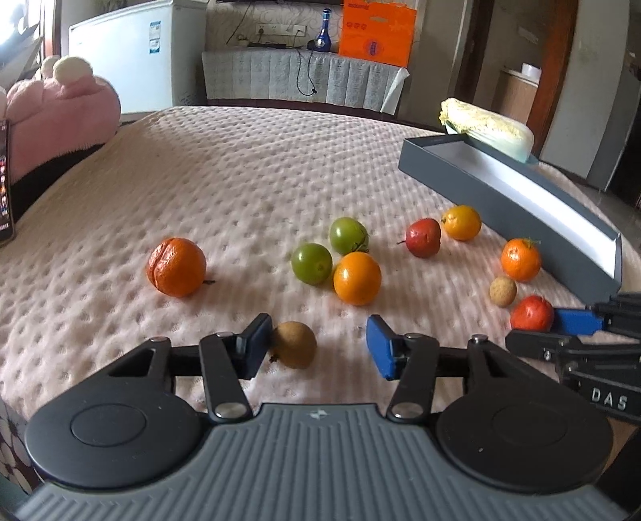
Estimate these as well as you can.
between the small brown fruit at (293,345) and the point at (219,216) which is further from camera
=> point at (219,216)
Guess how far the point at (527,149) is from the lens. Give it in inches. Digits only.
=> 16.8
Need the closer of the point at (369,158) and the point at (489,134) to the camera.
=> point at (369,158)
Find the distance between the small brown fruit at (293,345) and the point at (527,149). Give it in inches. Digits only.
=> 21.2
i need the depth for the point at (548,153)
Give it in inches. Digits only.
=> 81.8
